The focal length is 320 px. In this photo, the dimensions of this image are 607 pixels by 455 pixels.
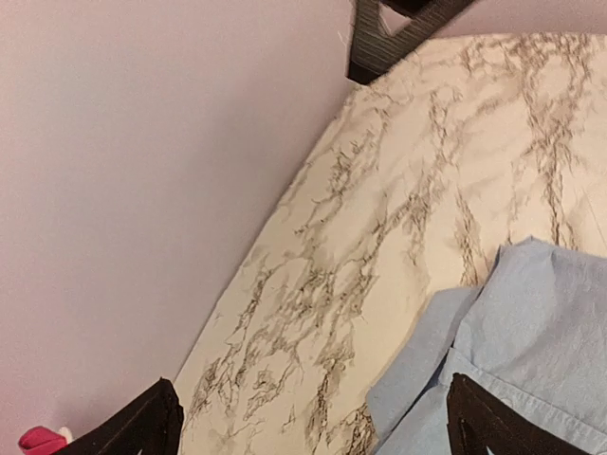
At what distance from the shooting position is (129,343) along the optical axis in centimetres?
37.7

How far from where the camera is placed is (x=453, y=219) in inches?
12.51

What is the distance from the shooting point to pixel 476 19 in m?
0.45

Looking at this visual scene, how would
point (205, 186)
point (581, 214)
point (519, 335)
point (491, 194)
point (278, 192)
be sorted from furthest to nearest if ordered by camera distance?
point (278, 192) > point (205, 186) > point (491, 194) > point (581, 214) > point (519, 335)

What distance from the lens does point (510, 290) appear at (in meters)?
0.22

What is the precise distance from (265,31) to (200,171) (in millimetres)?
246

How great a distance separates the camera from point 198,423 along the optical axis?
1.185ft

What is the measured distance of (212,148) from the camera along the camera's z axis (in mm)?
420

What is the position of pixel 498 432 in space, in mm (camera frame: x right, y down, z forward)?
(47, 49, 59)

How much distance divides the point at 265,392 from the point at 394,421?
0.528 ft

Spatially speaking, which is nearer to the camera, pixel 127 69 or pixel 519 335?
pixel 519 335

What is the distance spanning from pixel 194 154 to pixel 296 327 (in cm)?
26.0

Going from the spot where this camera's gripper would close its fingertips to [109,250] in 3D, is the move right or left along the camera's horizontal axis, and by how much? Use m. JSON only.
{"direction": "left", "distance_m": 0.249}

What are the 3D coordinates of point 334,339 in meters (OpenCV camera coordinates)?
(0.026, 0.112, 0.326)

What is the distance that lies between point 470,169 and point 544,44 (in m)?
0.30

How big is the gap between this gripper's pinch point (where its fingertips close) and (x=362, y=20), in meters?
0.13

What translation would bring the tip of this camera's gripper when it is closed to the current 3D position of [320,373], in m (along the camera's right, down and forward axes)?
(0.010, 0.092, 0.220)

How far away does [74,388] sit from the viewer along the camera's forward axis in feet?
1.05

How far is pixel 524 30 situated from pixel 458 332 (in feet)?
1.74

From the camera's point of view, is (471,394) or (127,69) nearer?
(471,394)

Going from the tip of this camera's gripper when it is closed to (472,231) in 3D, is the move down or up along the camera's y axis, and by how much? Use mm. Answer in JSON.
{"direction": "up", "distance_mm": 55}

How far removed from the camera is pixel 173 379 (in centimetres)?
43.0

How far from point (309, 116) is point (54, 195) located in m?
0.41

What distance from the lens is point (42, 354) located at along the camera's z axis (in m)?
0.29

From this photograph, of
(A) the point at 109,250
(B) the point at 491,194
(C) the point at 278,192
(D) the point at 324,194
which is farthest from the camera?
(C) the point at 278,192

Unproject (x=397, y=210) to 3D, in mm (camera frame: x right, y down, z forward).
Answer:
(104, -27, 367)

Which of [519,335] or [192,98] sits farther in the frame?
[192,98]
